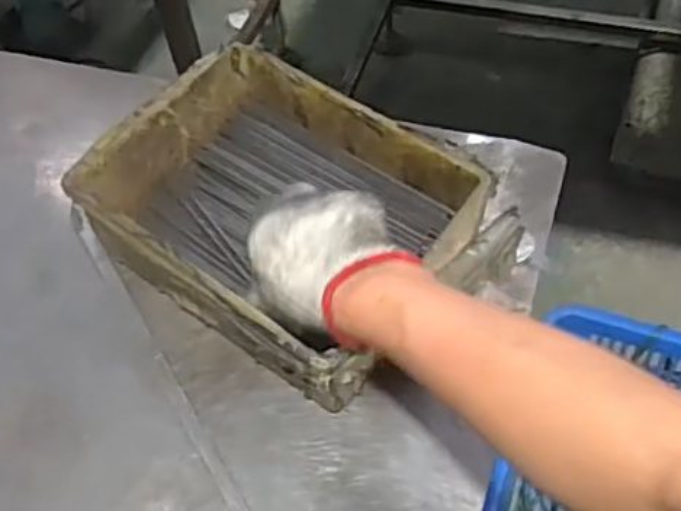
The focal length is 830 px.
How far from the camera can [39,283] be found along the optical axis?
1.965 ft

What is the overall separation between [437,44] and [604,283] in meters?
0.663

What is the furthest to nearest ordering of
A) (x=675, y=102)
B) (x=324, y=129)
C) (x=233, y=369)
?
1. (x=675, y=102)
2. (x=324, y=129)
3. (x=233, y=369)

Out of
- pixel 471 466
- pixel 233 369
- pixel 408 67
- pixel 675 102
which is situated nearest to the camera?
pixel 471 466

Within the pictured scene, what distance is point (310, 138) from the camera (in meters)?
0.624

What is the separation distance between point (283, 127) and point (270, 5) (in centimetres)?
107.8

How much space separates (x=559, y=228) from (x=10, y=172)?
1034mm

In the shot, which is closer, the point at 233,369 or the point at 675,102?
the point at 233,369

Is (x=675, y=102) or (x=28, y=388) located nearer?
(x=28, y=388)

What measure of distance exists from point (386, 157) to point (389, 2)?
3.993ft

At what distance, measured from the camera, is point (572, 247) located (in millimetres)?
1450

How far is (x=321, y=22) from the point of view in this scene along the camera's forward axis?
1821mm

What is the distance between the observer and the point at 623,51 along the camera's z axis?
1.661m

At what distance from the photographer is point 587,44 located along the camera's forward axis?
5.580 ft

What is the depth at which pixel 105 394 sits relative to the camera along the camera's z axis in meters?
0.542

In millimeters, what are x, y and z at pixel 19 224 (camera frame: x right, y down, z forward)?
(-241, -23, 633)

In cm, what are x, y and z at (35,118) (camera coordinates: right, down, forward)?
(-25.4, -11.5, 70.2)

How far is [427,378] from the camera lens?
0.386 m

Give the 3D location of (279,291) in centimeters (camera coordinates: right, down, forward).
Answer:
(-3.4, 2.0, 46.9)

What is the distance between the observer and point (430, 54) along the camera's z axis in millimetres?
1778

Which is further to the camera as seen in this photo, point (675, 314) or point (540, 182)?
point (675, 314)

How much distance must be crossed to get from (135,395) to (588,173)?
114.3 cm

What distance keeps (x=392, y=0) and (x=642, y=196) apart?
2.182 feet
